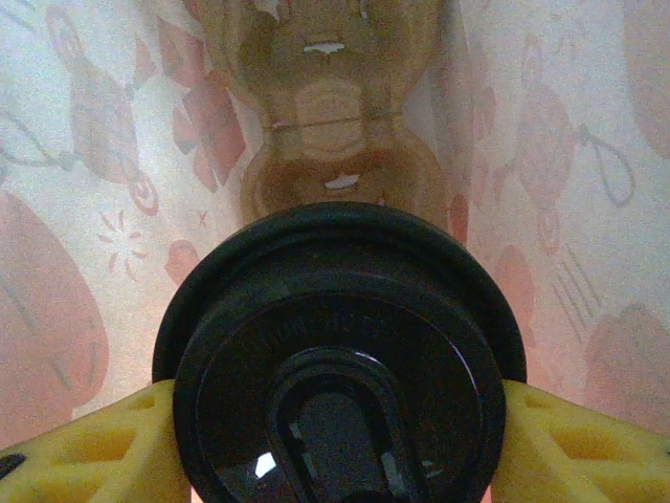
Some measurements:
Of the brown pulp carrier located at <331, 105> and the spot at <362, 260>, the more remote from the camera is the brown pulp carrier located at <331, 105>.
From the brown pulp carrier located at <331, 105> to the spot at <249, 290> it is 152 mm.
The spot at <249, 290> lies at roughly 74 mm from the camera.
